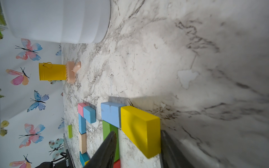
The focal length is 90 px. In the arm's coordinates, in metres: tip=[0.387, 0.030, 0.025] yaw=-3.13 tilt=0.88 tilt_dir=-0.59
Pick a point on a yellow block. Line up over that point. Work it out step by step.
Yellow block: at (139, 127)
Where the gripper would land: (136, 136)
Error right in the image ≈ 0.007 m
Error up in the image ≈ 0.011 m
Image right, in the arm's axes = (cos(yaw), sin(yaw)) = (cos(-3.13), sin(-3.13)) = (-1.000, -0.012)
Image up, in the arm's axes = (-sin(yaw), cos(yaw)) = (0.012, -1.000)
Move = error right · image right + error up · image up = 0.007 · (-1.000, -0.012) + 0.011 · (0.012, -1.000) = (-0.007, -0.011) m
New position = tip + move = (0.387, 0.030) + (-0.007, -0.011) = (0.380, 0.019) m
Distance to move = √((-0.007)² + (-0.011)²) = 0.013 m
Already lined up (within 0.02 m)? 0.013 < 0.02, so yes
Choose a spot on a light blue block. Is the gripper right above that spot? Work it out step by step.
Light blue block: at (110, 113)
Where the gripper would land: (136, 136)
Error right in the image ≈ -0.065 m
Error up in the image ≈ 0.006 m
Image right, in the arm's axes = (cos(yaw), sin(yaw)) = (cos(-3.13), sin(-3.13)) = (-1.000, -0.012)
Image up, in the arm's axes = (-sin(yaw), cos(yaw)) = (0.012, -1.000)
Move = error right · image right + error up · image up = -0.065 · (-1.000, -0.012) + 0.006 · (0.012, -1.000) = (0.065, -0.005) m
New position = tip + move = (0.387, 0.030) + (0.065, -0.005) = (0.452, 0.025) m
Distance to move = √(0.065² + (-0.005)²) = 0.065 m
Lined up (within 0.02 m)? 0.065 ≥ 0.02, so no
